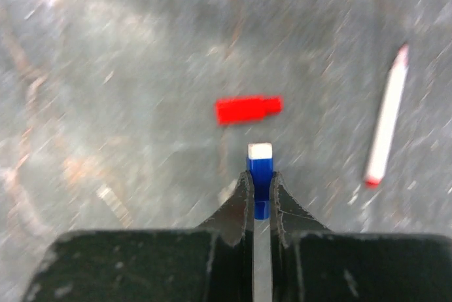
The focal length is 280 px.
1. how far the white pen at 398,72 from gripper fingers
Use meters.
0.099 m
